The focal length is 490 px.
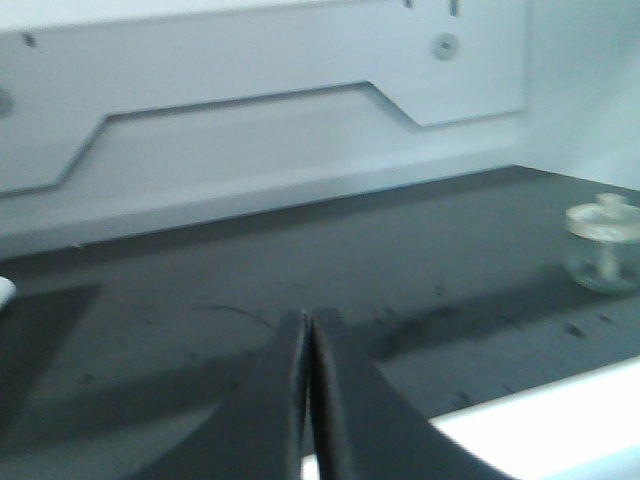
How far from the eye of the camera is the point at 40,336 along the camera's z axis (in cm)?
60.3

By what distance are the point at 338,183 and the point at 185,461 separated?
101.2cm

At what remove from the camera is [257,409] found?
0.075 m

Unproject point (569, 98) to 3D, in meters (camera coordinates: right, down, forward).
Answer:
(0.518, -0.240, 0.978)

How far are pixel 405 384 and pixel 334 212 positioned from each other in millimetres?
565

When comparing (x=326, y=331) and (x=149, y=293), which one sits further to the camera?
(x=149, y=293)

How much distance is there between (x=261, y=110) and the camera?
0.977 m

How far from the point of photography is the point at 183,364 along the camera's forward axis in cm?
49.9

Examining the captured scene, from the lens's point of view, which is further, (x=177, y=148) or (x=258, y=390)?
(x=177, y=148)

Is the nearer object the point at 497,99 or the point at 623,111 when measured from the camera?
the point at 623,111

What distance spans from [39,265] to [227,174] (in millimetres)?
374

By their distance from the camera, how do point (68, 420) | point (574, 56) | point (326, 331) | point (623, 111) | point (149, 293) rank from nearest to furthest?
point (326, 331) → point (68, 420) → point (149, 293) → point (623, 111) → point (574, 56)

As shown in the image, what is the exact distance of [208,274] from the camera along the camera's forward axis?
2.396ft

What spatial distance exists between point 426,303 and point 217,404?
255 mm

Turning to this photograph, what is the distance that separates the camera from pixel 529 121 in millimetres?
1093

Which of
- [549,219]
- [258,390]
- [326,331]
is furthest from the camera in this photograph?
[549,219]

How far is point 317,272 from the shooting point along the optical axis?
0.686 meters

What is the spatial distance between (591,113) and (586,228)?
529 mm

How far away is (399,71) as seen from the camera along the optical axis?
3.305 ft

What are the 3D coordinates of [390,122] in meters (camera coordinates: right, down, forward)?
(0.179, -0.208, 1.050)

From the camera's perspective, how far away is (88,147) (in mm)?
922

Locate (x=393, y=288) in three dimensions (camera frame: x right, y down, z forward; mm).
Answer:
(107, 84, 604)

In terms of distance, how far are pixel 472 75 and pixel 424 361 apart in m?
0.781
